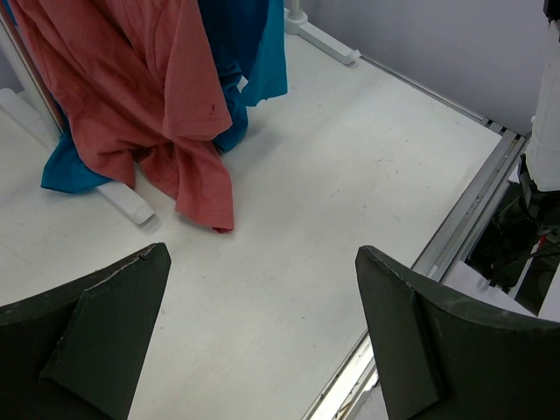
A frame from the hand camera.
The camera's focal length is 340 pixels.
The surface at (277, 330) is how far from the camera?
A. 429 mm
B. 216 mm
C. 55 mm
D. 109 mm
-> A. 429 mm
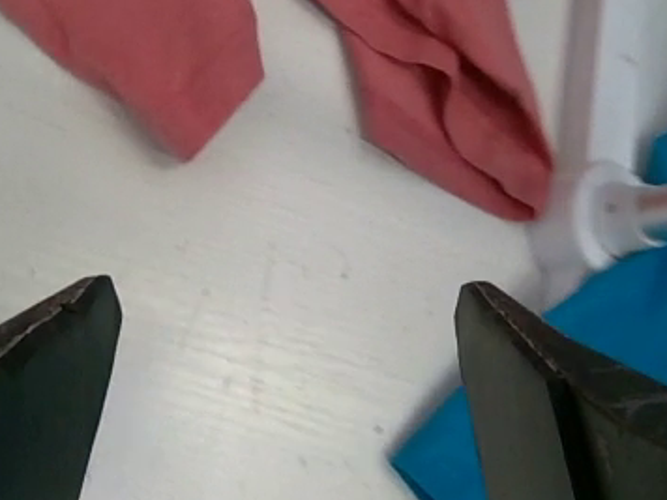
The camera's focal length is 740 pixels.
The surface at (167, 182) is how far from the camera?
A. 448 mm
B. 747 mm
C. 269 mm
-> C. 269 mm
